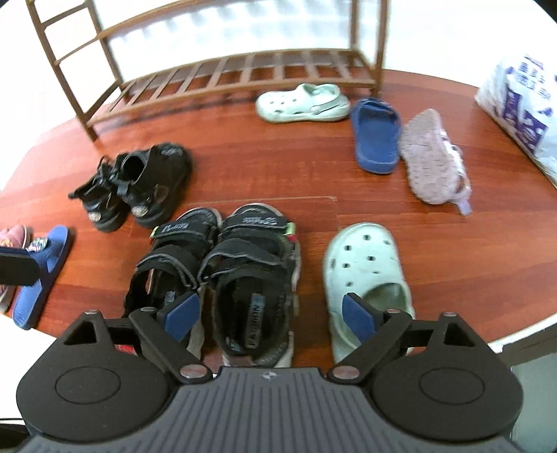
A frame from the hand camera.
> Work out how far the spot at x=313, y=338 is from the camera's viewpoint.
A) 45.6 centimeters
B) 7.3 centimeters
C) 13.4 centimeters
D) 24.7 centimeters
D
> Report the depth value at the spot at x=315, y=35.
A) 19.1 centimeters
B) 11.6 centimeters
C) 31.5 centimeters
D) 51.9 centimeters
D
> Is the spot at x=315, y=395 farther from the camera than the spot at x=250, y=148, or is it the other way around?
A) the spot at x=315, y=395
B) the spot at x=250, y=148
B
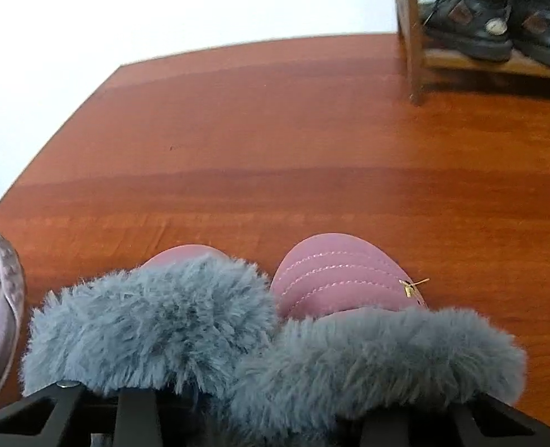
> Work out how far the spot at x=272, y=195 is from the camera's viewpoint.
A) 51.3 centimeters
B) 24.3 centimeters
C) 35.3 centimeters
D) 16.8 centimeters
C
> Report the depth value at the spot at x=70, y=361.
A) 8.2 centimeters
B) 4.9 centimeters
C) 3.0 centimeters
A
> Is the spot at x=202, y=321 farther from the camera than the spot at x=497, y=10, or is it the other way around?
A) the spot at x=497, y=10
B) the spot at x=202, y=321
A
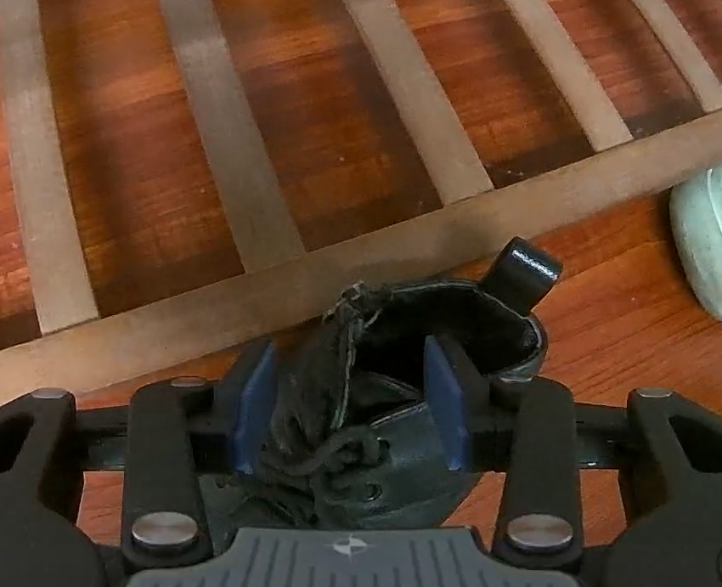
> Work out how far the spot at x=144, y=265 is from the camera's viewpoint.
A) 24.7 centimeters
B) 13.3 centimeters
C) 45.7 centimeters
A
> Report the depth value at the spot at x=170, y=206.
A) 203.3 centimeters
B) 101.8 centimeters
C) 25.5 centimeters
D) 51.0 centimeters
C
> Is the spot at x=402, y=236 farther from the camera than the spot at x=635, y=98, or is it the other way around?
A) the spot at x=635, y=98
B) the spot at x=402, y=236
A
